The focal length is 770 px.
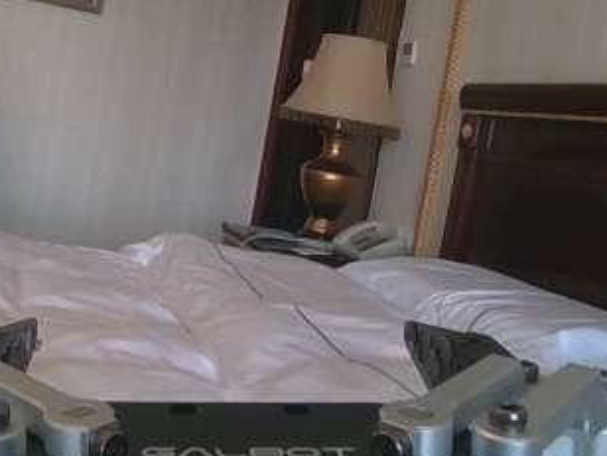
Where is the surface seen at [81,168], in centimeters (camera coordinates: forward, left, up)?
(375.7, 111.0, 29.3)

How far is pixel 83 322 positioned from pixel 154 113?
2.794m

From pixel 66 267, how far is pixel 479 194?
1278 millimetres

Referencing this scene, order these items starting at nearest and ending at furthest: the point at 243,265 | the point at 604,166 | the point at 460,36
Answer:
1. the point at 243,265
2. the point at 604,166
3. the point at 460,36

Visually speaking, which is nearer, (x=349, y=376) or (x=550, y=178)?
(x=349, y=376)

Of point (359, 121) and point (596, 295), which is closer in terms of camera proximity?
point (596, 295)

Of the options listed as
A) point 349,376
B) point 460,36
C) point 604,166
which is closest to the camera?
point 349,376

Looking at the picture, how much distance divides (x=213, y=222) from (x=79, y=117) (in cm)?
89.6

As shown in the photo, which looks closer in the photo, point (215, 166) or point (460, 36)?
point (460, 36)

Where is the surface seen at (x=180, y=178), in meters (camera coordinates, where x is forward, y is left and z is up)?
(3.969, 0.642, 0.256)

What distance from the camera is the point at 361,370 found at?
3.381ft

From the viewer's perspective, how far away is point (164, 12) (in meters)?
3.783

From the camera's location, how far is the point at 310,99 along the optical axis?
2717mm

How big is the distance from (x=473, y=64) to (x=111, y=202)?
2.047 m

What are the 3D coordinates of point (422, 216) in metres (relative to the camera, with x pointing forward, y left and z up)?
(2.696, -0.391, 0.045)

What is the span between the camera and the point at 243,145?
4074 millimetres

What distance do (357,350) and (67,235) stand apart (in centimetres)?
292.2

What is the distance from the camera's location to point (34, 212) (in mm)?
3700

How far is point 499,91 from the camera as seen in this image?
2297 millimetres

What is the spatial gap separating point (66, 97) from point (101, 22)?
1.355 feet

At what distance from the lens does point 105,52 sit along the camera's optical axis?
3.700 metres

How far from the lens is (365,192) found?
3.047 m

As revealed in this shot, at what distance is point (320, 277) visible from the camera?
1767mm
